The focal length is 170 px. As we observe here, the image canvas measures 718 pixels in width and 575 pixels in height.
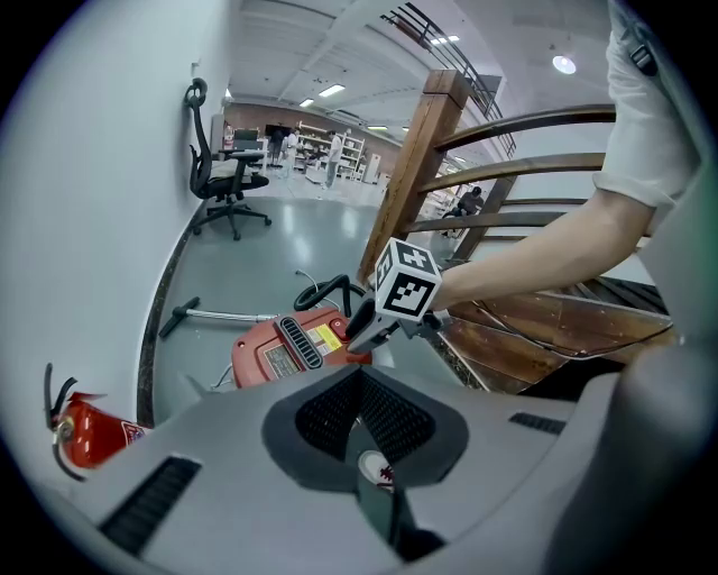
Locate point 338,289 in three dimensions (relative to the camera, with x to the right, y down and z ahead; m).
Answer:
(-0.130, 0.029, 1.048)

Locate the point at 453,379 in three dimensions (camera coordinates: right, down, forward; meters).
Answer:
(0.517, 0.517, 0.789)

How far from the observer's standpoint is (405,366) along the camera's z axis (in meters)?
0.795

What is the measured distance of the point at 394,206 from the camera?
0.828m

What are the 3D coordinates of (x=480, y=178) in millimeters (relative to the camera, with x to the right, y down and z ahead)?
(472, -415, 513)

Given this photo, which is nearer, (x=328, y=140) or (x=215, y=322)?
(x=215, y=322)

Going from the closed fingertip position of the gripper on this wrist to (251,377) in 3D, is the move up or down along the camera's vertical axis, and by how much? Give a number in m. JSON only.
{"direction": "down", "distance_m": 0.090}

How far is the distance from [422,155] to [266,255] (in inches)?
44.44

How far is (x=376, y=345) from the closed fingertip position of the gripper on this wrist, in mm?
162

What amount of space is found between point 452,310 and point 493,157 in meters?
5.706

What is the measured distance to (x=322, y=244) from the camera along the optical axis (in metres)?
1.472

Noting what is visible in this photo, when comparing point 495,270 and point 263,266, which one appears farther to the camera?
point 263,266

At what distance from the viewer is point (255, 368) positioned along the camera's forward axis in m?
0.228

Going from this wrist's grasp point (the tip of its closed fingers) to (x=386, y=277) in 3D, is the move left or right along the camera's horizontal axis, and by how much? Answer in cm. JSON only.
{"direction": "right", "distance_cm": 2.5}

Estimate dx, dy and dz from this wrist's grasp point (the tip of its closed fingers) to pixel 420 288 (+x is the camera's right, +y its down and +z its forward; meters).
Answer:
(0.064, -0.049, 0.085)

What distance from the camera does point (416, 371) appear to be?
788 mm

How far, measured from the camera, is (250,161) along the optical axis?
891 mm

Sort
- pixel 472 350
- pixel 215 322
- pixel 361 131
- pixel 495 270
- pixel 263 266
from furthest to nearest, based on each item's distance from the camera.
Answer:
pixel 361 131, pixel 263 266, pixel 472 350, pixel 215 322, pixel 495 270

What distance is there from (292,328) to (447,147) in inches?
35.98

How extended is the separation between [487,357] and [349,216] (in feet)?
7.396

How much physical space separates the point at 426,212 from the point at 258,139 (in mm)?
5010

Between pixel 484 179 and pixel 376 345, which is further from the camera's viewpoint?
pixel 484 179

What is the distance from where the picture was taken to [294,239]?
139.4 cm

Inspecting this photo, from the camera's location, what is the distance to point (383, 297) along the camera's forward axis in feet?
0.653

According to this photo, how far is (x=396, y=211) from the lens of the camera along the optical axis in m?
0.826

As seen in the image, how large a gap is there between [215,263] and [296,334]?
107.0 centimetres

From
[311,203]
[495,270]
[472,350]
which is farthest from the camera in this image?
[311,203]
